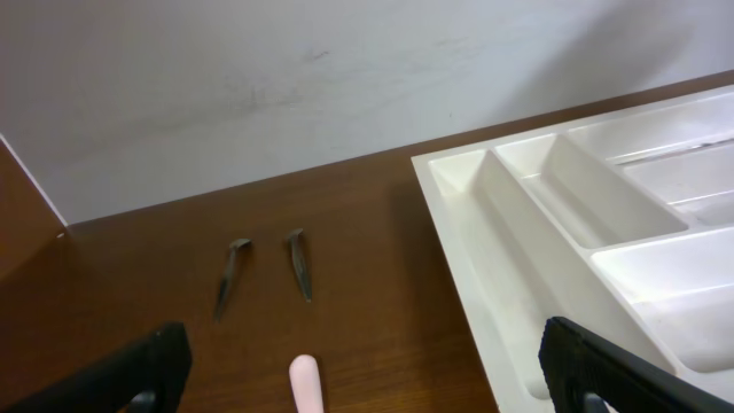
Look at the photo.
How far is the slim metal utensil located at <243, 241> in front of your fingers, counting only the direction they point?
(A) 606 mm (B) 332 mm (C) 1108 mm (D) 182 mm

(B)

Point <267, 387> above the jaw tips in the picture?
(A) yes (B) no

(B)

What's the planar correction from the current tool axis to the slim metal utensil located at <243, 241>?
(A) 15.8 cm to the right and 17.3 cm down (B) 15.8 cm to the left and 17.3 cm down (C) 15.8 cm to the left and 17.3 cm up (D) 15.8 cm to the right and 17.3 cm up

(B)

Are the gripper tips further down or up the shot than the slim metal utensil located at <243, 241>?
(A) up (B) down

(B)

